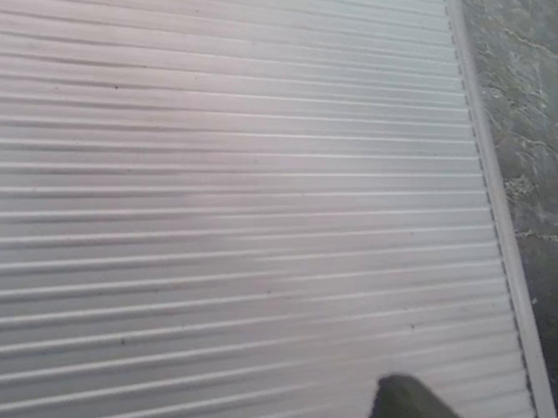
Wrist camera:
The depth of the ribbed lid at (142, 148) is 7 in.
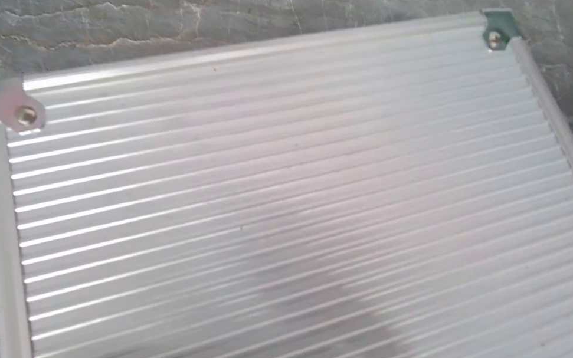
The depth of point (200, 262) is 5 in.
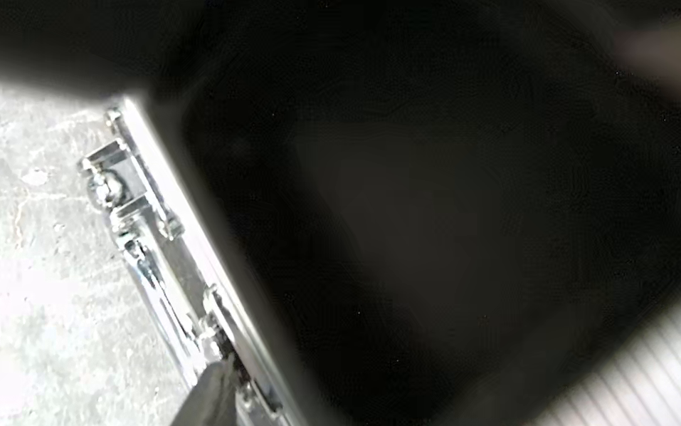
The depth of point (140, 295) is 6 in.
